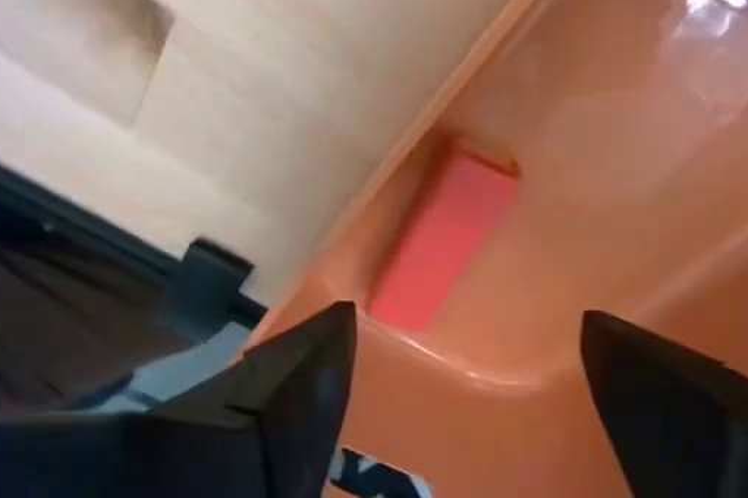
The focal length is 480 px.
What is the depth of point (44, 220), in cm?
18.7
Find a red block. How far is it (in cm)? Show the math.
Position in the image: (439, 246)
Edges: (411, 225), (467, 263)
Size in the image = sqrt((467 - 411)^2 + (263 - 225)^2) = 68 px
Physical size ≈ 2.3 cm
Depth = focal length * physical size / size in the image = 480 * 2.3 / 68 = 16.2 cm
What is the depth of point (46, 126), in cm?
16.2
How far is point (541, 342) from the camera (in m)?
0.20
